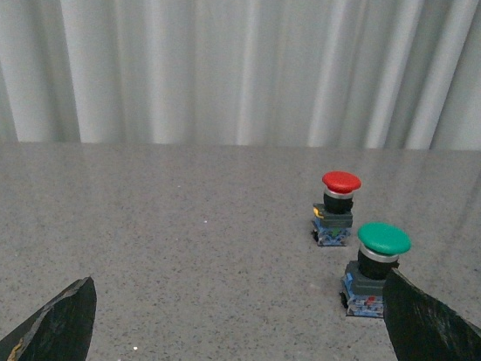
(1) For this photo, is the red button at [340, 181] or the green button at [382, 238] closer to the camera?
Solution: I'd say the green button.
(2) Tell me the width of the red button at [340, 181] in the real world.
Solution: That'd be about 3.6 cm.
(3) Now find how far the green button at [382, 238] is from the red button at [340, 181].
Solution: It's about 10.5 cm.
